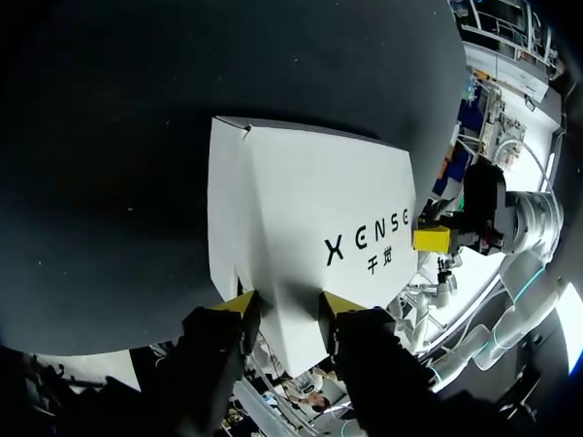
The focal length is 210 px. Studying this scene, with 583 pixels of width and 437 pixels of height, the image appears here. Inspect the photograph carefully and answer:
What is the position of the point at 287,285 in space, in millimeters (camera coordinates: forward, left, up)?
(97, 2, -33)

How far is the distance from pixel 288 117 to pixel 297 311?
5.22 inches

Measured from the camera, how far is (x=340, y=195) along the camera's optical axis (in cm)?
11.6

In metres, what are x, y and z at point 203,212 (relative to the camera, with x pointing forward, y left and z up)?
(0.142, 0.065, 0.005)

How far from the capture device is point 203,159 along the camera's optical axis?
12.2 centimetres

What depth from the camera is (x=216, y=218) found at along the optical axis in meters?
0.125

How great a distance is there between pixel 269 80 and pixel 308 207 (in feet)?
0.305

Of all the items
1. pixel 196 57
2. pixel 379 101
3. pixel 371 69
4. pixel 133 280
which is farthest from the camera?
pixel 379 101

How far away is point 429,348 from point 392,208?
1554 mm

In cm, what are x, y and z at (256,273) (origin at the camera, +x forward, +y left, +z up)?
(10.0, 1.8, -2.8)

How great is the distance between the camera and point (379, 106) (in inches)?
7.69

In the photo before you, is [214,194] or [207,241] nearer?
[214,194]

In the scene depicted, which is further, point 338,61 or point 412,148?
point 412,148

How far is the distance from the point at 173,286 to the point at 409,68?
383 millimetres

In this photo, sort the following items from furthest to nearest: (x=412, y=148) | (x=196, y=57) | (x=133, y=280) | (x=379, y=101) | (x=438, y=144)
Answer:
1. (x=438, y=144)
2. (x=412, y=148)
3. (x=379, y=101)
4. (x=133, y=280)
5. (x=196, y=57)

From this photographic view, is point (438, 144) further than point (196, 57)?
Yes

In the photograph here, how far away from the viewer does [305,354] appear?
105 mm

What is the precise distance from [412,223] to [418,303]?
4.595 ft

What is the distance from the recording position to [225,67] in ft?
0.312

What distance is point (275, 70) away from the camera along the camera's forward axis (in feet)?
0.373

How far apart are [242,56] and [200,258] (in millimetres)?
158

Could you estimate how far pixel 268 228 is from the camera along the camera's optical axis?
0.089 m

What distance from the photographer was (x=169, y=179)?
113 mm
